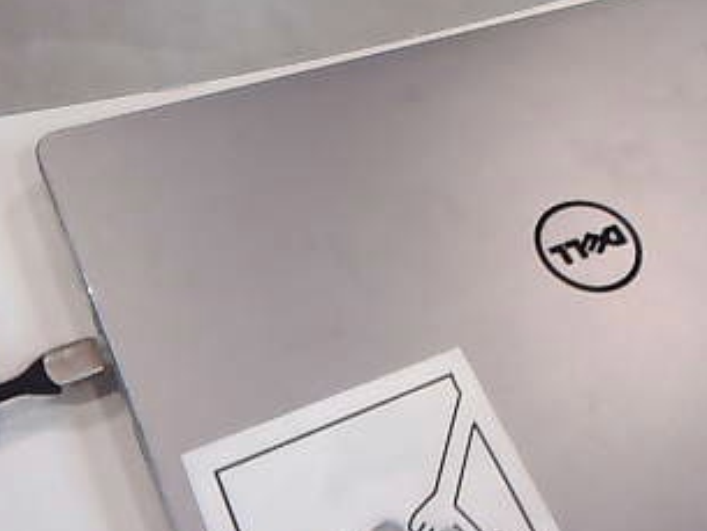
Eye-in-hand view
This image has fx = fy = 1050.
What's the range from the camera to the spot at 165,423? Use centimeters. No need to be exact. 33 centimeters
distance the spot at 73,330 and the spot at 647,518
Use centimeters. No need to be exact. 19 centimeters
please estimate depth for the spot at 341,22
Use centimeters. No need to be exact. 141 centimeters
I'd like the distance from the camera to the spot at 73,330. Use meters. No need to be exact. 0.36 meters
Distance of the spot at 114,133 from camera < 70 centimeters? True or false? True
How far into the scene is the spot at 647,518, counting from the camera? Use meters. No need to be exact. 0.32 meters
